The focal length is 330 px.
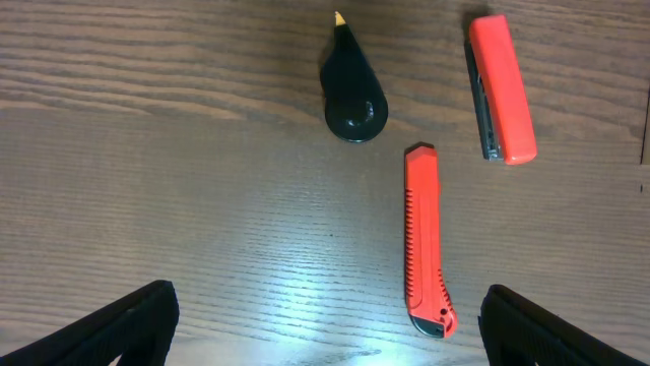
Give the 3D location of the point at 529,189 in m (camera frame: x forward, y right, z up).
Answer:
(0.261, 0.161, -0.005)

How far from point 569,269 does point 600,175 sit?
79 millimetres

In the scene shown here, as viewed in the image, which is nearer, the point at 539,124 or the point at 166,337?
the point at 166,337

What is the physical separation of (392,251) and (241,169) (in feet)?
0.454

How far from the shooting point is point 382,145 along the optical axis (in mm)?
260

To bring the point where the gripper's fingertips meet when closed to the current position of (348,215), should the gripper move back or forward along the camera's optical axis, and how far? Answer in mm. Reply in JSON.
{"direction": "forward", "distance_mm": 170}

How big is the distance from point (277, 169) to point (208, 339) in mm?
154

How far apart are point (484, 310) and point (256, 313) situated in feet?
0.716

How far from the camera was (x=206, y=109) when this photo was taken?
26.2 centimetres

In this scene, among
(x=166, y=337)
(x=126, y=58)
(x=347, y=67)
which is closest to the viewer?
(x=166, y=337)

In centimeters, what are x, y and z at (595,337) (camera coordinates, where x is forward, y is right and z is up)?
(26.8, 22.0, -12.6)

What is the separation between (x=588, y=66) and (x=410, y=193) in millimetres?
169

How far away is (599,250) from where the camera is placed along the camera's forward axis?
26.3 cm

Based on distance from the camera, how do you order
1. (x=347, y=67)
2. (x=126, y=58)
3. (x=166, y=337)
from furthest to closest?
(x=126, y=58), (x=347, y=67), (x=166, y=337)

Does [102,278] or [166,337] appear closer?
[166,337]

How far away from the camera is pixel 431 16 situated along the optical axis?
0.252 metres

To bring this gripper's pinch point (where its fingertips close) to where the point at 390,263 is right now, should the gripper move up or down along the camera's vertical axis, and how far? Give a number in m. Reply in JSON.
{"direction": "down", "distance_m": 0.031}

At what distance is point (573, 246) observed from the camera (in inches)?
10.35

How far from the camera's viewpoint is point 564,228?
262 millimetres

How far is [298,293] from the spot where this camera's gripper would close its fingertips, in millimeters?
185

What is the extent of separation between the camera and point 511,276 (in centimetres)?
26.6

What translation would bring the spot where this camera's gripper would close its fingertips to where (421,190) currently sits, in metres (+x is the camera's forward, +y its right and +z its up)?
(0.157, 0.073, 0.028)

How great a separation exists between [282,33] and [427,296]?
232 mm

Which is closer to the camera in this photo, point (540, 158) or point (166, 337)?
point (166, 337)

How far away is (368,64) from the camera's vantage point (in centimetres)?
24.3

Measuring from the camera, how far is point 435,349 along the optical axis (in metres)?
0.271

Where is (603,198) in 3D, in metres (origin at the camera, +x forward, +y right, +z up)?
(0.260, 0.220, -0.012)
